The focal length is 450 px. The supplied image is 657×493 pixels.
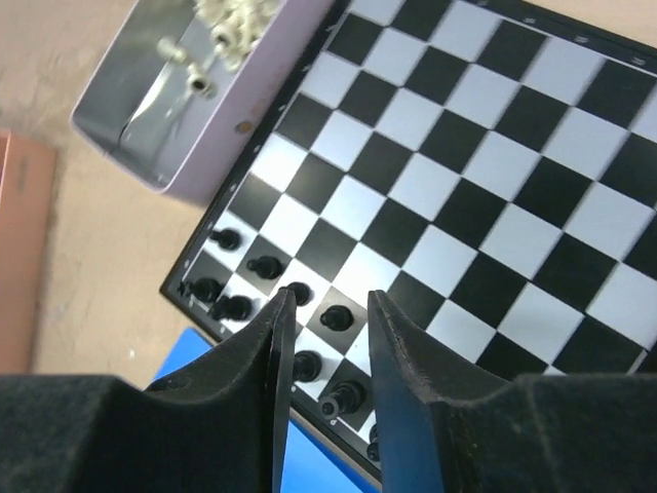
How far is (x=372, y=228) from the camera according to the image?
27.3 centimetres

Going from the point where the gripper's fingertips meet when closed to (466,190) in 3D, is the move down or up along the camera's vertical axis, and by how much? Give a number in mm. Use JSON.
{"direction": "up", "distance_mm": 50}

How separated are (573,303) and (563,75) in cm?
12.7

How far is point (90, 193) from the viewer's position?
379mm

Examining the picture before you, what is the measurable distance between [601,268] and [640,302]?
24mm

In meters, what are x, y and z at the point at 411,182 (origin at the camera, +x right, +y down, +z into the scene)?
(0.050, -0.039, 0.269)

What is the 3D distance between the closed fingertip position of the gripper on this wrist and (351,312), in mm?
123

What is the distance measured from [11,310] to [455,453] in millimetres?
416

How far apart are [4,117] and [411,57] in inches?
15.51

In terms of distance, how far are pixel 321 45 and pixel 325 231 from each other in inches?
5.07

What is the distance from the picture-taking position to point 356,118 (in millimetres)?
288

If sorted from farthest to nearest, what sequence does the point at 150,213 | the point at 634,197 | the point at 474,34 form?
the point at 150,213
the point at 474,34
the point at 634,197

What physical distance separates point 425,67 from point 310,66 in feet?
0.258

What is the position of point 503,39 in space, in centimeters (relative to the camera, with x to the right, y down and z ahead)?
(10.4, -12.2, 26.2)

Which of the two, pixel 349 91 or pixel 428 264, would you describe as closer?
pixel 428 264

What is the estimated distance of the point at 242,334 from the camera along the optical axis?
0.336 ft

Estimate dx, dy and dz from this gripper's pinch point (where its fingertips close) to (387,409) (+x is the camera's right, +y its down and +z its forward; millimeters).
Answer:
(11, 15, -60)

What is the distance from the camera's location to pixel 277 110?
30.9cm

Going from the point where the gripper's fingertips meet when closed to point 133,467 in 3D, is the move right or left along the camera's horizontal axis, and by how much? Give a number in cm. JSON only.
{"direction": "left", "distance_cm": 1.8}

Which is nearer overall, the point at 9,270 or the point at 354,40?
the point at 354,40

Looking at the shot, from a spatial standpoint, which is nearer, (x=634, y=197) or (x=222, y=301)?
(x=634, y=197)

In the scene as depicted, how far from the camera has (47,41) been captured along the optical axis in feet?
1.399

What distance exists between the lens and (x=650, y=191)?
22.5 centimetres

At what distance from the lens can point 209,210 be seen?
0.316 m

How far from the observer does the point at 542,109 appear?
0.249 m

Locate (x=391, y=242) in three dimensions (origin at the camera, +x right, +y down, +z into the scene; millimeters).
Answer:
(38, -2, 268)

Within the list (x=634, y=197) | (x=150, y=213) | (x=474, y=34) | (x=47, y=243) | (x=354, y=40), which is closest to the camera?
(x=634, y=197)
